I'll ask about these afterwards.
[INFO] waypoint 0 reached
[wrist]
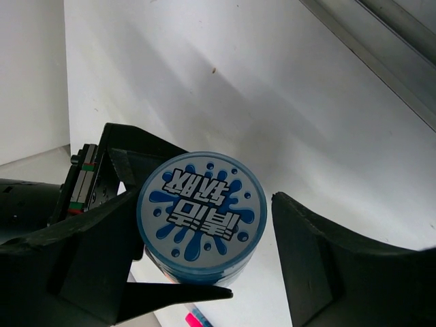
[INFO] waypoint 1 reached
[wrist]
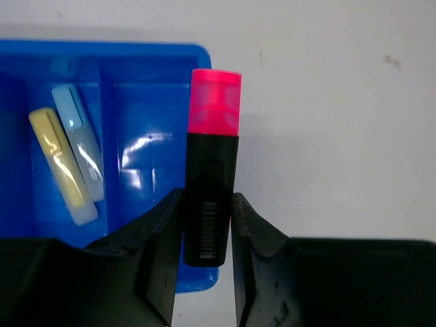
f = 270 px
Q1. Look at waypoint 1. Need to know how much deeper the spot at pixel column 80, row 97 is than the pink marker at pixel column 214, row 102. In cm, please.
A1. 14.3 cm farther.

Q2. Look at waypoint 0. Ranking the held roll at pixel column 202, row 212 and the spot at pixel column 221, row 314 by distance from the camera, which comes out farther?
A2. The spot at pixel column 221, row 314 is more distant.

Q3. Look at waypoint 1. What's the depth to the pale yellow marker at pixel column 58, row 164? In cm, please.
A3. Its depth is about 25.2 cm.

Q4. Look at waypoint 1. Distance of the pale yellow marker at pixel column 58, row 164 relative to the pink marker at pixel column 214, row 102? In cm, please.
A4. Close to 19.9 cm.

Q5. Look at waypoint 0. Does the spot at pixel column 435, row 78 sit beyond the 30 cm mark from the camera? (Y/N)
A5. N

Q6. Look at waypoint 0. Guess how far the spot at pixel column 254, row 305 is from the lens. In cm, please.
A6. It's roughly 30.0 cm from the lens.

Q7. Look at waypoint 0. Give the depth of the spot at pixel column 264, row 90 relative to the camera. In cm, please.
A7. The spot at pixel column 264, row 90 sits about 19.2 cm away.

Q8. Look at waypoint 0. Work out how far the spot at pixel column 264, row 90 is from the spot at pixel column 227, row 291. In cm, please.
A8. I get 13.4 cm.

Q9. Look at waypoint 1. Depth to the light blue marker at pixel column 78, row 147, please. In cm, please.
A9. 25.7 cm or so.

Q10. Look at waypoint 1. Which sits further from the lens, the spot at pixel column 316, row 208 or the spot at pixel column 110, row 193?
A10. The spot at pixel column 316, row 208 is farther.

